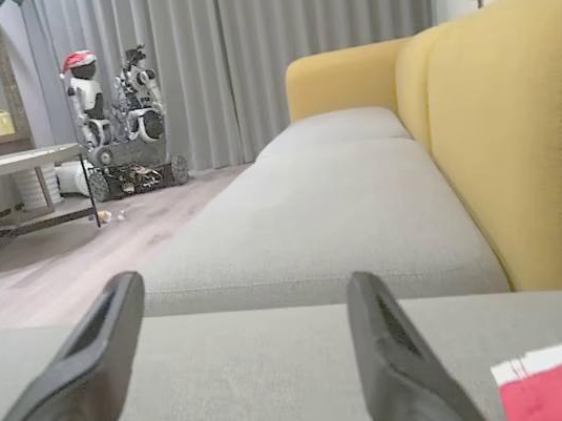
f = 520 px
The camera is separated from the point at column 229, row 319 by 0.51 m.
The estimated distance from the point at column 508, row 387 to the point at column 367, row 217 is 0.57 m.
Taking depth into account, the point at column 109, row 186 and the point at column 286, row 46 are 1.58 m apart.
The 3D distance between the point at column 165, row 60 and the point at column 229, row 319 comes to 3.68 m.
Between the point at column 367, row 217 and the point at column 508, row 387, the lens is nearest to the point at column 508, row 387.
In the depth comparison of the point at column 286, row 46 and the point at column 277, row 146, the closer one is the point at column 277, row 146.
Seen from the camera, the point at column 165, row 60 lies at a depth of 3.88 m.
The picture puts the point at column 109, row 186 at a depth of 3.45 m.
